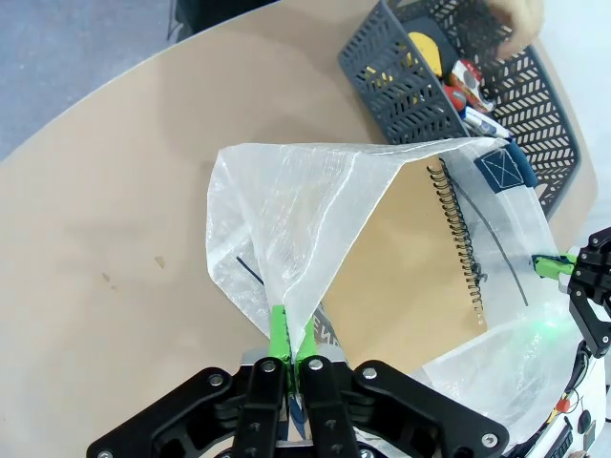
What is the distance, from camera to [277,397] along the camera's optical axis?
0.09 meters

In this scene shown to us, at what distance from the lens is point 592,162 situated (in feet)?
2.01

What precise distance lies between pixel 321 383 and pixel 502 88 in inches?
20.13

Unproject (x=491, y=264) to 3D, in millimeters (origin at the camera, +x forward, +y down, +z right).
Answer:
(305, 30, 182)

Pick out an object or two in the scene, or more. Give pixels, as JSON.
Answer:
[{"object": "tan spiral notebook", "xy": [410, 259]}]

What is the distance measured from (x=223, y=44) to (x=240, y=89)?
0.196 feet

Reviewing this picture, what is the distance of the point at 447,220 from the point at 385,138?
0.17 m

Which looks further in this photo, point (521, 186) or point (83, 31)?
point (83, 31)

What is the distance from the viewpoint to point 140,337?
31.6cm

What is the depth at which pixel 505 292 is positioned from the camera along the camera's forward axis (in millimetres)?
308

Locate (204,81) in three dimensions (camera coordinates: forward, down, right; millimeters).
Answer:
(335, -162, -107)

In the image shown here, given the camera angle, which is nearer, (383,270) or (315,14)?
(383,270)

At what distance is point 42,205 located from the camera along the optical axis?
28.0 centimetres

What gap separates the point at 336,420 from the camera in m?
0.08

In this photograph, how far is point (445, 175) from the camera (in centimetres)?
27.9

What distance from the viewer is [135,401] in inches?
12.24

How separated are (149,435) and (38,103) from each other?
143.0cm

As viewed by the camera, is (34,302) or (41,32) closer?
(34,302)
